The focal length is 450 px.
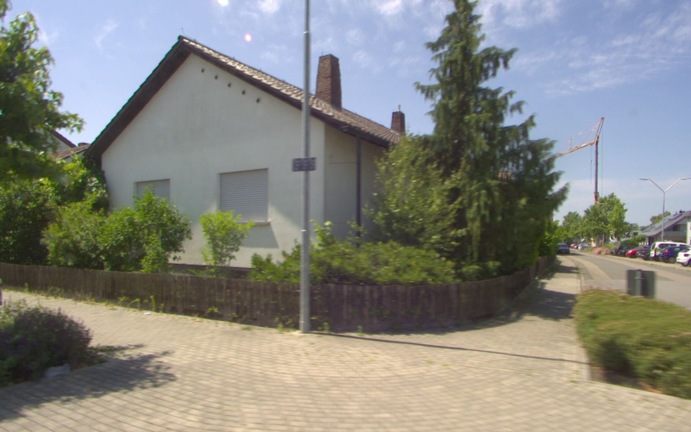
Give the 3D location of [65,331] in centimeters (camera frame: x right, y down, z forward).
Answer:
(-343, 135, 546)

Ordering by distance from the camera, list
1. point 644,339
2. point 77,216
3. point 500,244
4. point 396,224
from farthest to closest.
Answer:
point 77,216, point 500,244, point 396,224, point 644,339

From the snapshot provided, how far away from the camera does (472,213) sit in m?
9.79

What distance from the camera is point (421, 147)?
9364 mm

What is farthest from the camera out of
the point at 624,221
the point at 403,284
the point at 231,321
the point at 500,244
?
the point at 624,221

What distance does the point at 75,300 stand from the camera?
419 inches

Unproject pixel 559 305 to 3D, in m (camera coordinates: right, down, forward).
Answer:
(5.38, 2.16, 11.24)

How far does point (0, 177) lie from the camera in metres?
5.78

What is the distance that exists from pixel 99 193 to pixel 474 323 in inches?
502

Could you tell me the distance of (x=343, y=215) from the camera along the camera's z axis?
11.3 metres

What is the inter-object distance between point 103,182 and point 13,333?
1105 centimetres

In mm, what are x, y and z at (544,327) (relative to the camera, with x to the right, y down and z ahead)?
(3661, 1958, 8211)

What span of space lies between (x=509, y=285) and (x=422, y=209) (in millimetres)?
2679

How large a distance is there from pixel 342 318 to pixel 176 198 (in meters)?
8.35

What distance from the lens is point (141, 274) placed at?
9.52m

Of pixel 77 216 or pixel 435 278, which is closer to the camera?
pixel 435 278

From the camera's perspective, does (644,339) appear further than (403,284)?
No

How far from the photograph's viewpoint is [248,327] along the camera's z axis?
7418mm

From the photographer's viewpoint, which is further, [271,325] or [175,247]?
[175,247]

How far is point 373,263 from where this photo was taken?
891 centimetres

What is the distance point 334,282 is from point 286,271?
94cm

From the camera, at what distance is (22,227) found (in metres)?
15.1

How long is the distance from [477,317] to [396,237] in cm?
233
